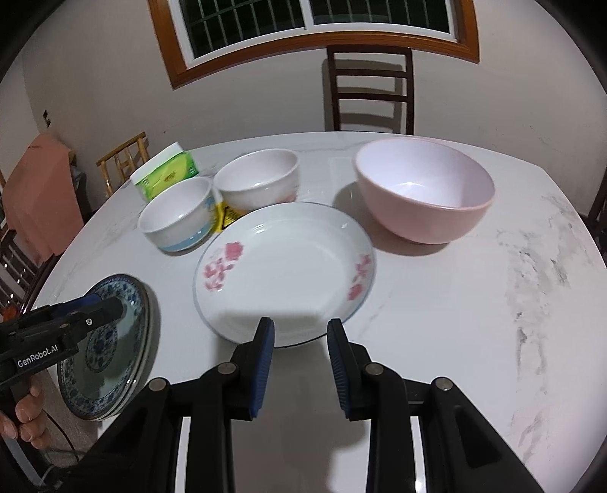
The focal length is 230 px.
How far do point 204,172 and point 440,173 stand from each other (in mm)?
456

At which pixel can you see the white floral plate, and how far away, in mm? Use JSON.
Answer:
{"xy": [285, 269], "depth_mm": 240}

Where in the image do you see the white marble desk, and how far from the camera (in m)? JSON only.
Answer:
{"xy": [474, 303], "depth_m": 0.174}

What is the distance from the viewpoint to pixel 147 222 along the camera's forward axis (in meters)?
0.270

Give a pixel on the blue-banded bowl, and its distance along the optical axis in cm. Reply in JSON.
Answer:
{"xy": [176, 222], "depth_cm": 23.2}

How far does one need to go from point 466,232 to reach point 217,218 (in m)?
0.316

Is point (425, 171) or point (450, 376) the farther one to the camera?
point (425, 171)

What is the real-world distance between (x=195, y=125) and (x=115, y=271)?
1129mm

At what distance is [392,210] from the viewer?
18.0 cm

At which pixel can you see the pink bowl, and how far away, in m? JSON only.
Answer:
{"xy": [425, 190], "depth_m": 0.261}

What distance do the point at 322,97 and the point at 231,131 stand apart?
1.681 feet

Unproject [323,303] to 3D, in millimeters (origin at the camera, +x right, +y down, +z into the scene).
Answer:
(21, 36, 202)

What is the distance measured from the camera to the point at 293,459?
0.395 feet

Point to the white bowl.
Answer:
[258,184]

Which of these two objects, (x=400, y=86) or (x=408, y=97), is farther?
(x=400, y=86)

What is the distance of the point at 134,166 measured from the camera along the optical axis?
3.708 ft

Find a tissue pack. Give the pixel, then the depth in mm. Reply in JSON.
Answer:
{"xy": [167, 176], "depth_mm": 406}

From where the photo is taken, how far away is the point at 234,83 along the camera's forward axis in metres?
0.858

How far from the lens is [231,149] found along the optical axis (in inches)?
20.62

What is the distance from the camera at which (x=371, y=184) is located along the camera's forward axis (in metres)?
0.179

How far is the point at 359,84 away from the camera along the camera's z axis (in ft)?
2.564

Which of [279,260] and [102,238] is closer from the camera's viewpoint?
[279,260]

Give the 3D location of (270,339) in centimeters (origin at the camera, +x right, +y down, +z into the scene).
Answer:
(-1.3, 3.6, 10.4)
